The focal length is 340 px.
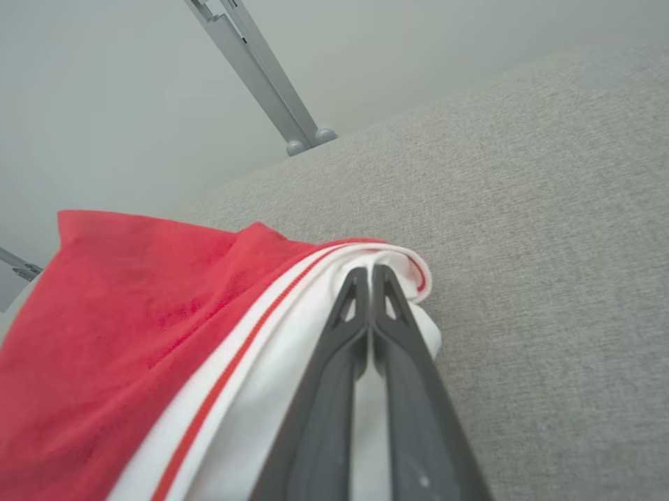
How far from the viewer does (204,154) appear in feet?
2.396

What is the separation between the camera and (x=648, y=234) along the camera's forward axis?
0.145 metres

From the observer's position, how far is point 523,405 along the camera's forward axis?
0.431ft

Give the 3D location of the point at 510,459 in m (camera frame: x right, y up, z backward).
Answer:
(0.066, -0.079, -0.124)

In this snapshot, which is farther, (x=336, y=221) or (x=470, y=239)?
(x=336, y=221)

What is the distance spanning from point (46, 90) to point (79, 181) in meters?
0.227

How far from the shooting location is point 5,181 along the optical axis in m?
0.844

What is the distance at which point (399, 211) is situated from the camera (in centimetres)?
22.9

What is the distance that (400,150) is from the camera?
279 mm

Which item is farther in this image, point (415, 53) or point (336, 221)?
point (415, 53)

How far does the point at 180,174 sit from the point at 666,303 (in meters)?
0.829

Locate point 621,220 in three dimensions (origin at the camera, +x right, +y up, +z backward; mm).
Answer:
(138, 15, -154)

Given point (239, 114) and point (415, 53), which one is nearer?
point (415, 53)

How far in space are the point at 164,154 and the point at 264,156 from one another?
215 mm

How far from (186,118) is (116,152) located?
0.200 metres

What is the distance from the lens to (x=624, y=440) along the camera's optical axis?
4.35 inches

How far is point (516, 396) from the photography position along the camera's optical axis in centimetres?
13.4

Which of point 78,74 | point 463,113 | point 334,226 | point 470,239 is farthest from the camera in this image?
point 78,74

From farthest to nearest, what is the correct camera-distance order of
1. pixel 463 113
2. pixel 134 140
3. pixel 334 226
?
pixel 134 140, pixel 463 113, pixel 334 226

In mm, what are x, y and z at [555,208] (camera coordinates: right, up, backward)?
(119, 23, -175)

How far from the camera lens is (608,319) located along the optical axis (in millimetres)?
134

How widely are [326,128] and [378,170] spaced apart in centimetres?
42.5

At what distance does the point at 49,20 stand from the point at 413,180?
0.684 m
